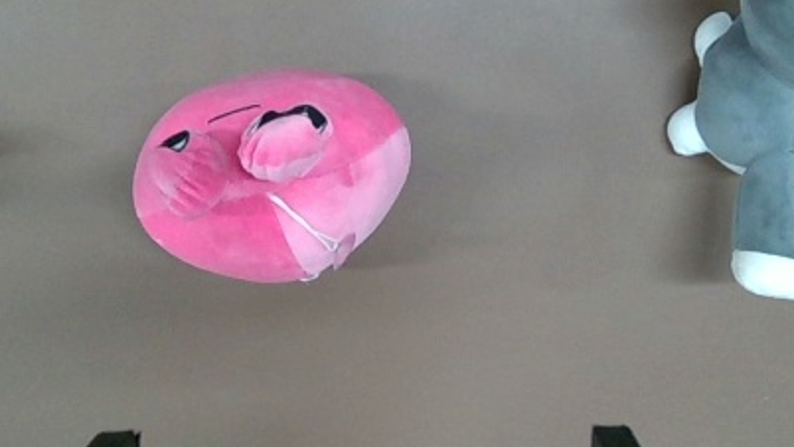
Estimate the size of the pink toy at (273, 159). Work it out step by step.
True span: about 14.3 cm
Opposite edges: (249, 280), (291, 71)
Apparent span = sqrt((291 - 249)^2 + (280 - 71)^2) = 213 px
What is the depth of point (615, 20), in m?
0.594
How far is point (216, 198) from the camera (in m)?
0.438
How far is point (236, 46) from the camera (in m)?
0.595
